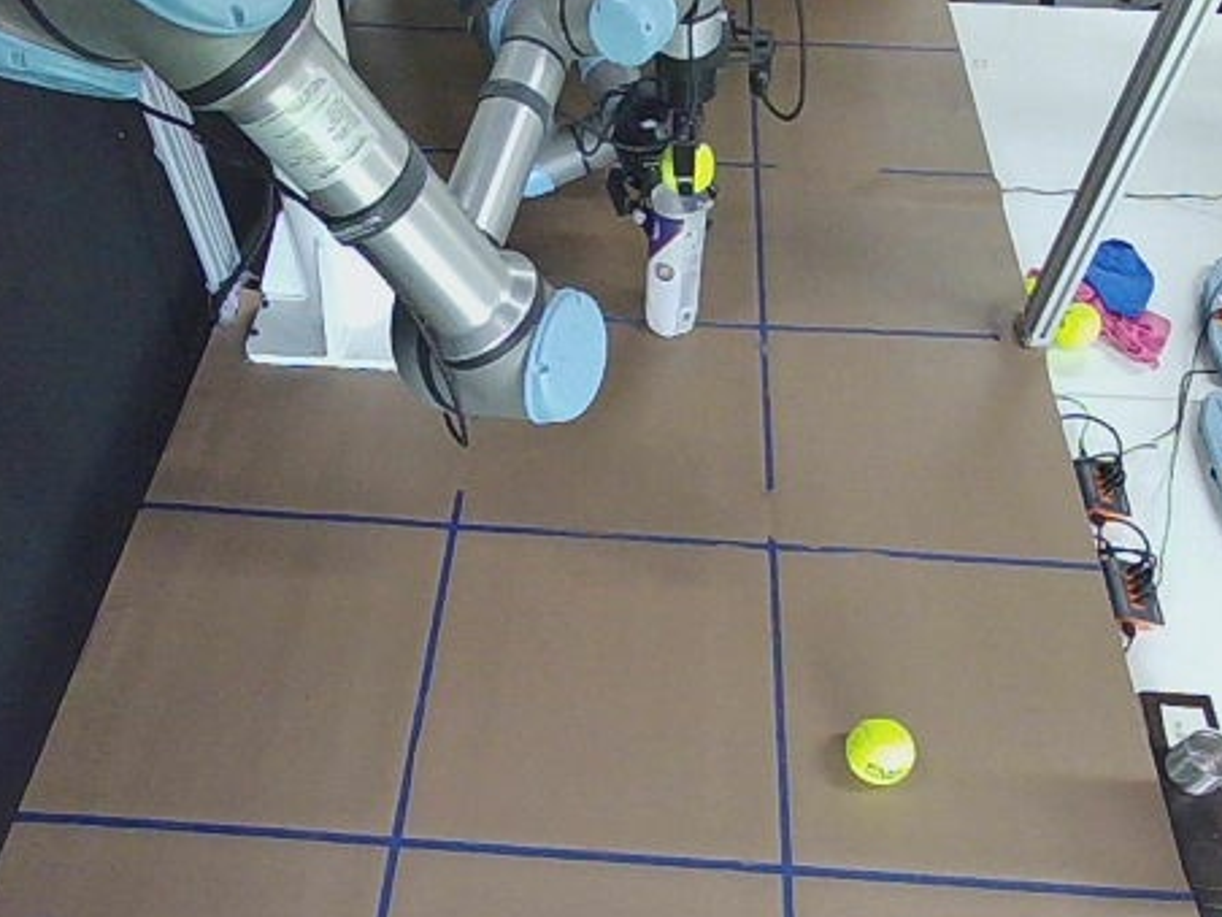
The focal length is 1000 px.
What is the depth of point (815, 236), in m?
1.58
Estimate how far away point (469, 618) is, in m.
1.18
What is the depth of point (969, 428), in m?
1.35
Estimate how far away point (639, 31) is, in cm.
96.5
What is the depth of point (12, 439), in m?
1.13
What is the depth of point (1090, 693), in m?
1.12
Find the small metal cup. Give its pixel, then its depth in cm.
(1199, 761), 107.9 cm
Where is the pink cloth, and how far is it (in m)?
(1144, 336), 1.573 m
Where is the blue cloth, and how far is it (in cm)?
(1117, 271), 167.1 cm
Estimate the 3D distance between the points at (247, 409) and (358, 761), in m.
0.56
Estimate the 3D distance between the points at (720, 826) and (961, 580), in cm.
44.1
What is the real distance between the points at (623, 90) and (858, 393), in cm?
51.7
